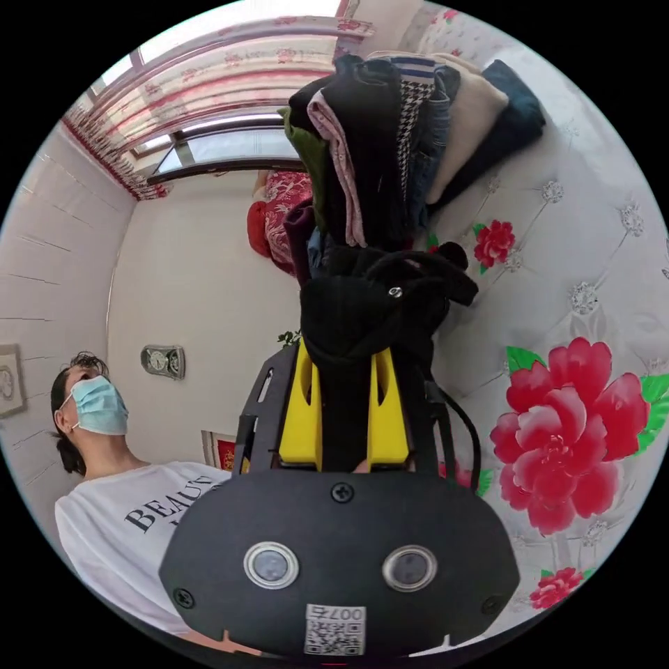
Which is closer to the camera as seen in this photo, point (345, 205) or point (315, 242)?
point (345, 205)

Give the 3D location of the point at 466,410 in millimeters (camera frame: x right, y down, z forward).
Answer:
(235, 124, 282)

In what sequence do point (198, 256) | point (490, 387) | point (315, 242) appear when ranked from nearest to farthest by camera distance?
point (490, 387) → point (315, 242) → point (198, 256)

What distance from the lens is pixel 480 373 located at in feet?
0.867

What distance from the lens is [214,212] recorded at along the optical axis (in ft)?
5.175

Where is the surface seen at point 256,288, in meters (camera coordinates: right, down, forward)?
(-0.700, -0.478, 1.693)

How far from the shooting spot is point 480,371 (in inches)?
10.41

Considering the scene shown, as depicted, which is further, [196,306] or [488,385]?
[196,306]

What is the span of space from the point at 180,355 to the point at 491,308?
7.303ft

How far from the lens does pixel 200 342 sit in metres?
1.630

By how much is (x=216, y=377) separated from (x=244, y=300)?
789 millimetres

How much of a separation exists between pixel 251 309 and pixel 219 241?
0.802 meters

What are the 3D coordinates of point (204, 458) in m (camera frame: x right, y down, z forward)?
(-1.426, 1.318, 1.662)

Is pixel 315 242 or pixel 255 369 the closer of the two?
pixel 315 242

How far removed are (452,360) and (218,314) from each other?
1.872 metres

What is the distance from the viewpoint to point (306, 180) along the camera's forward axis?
1.161m

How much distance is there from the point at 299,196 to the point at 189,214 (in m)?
1.410

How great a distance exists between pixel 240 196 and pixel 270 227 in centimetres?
95.7

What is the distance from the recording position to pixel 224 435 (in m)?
1.713

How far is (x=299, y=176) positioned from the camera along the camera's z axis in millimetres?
1171

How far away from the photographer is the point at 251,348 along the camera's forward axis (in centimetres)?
170.2

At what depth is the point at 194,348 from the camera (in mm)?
1623

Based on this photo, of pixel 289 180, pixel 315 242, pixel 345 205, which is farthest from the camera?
pixel 289 180
